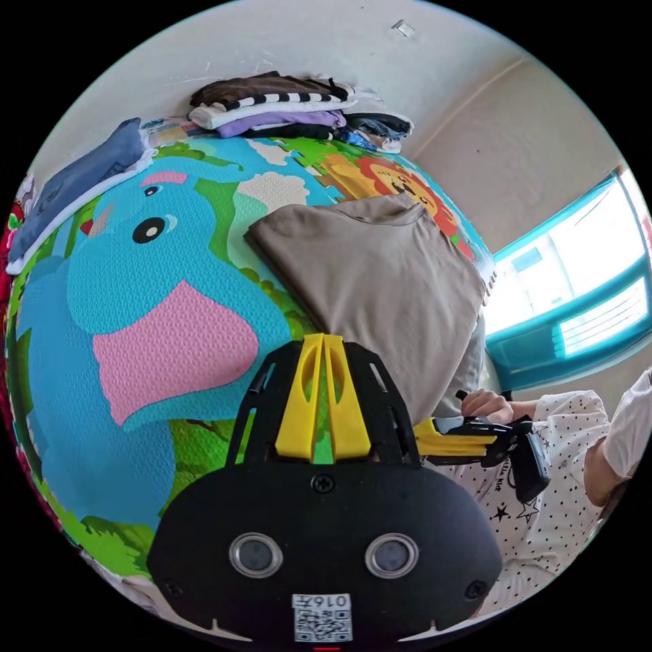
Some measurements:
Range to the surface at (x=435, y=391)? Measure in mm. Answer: 287
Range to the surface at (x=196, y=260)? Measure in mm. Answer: 207
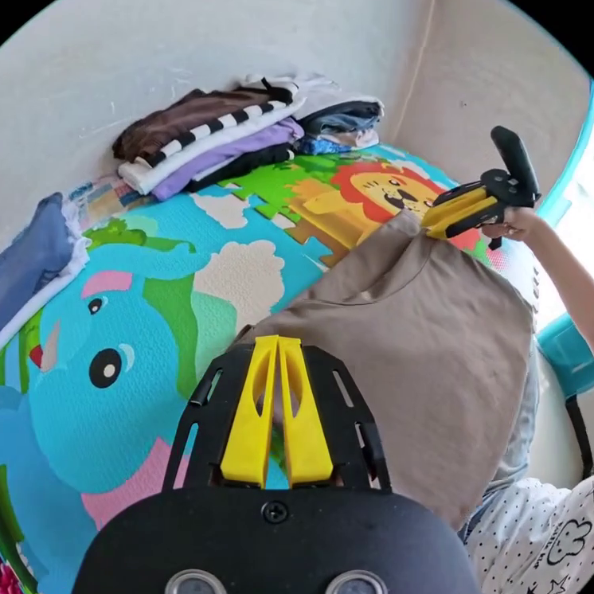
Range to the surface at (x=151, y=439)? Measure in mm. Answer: 179
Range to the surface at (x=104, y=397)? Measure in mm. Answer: 193
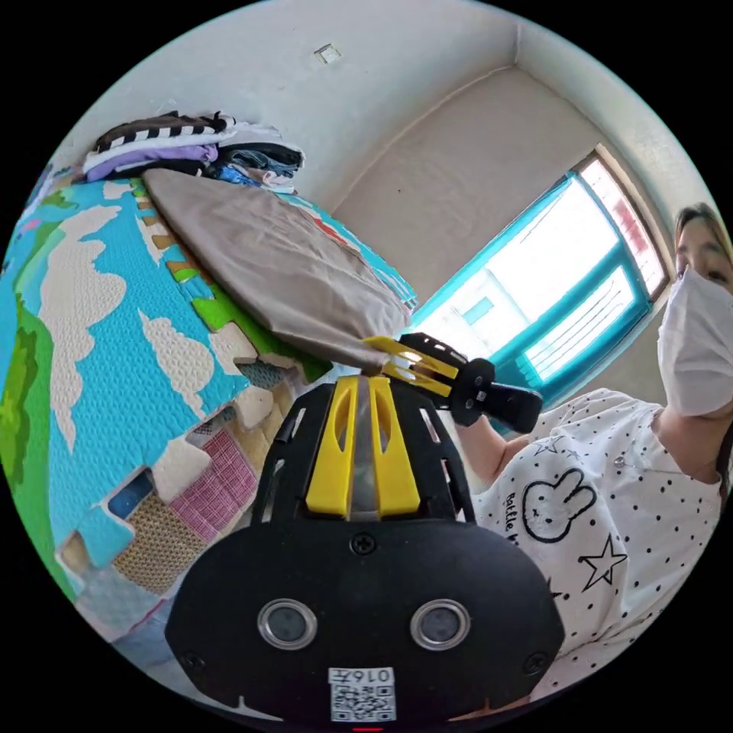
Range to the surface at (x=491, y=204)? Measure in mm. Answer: 1316
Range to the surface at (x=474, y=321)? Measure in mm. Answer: 2093
